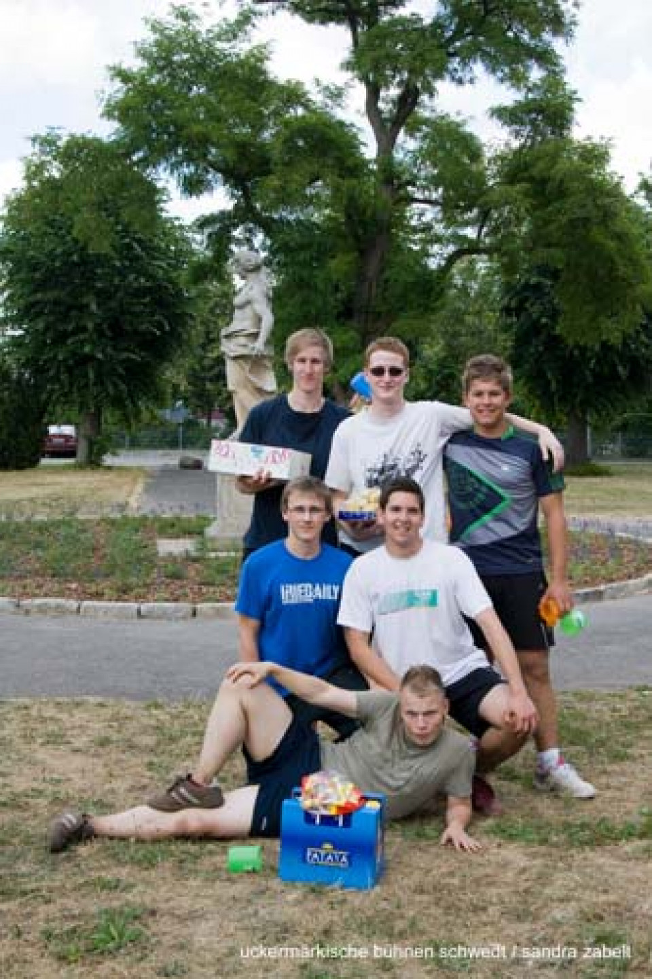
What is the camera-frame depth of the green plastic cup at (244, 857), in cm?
407.0
